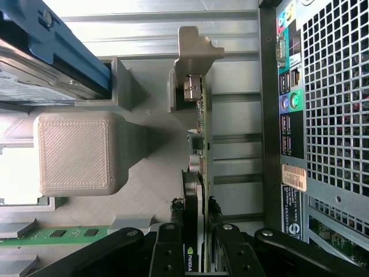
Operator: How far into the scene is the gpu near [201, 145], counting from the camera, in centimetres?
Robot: ~14.4 cm
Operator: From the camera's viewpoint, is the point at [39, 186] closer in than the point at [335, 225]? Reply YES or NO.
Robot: YES
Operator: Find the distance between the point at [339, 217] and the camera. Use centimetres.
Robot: ~15.2 cm
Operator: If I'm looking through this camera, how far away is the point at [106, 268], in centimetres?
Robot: ~8.3 cm
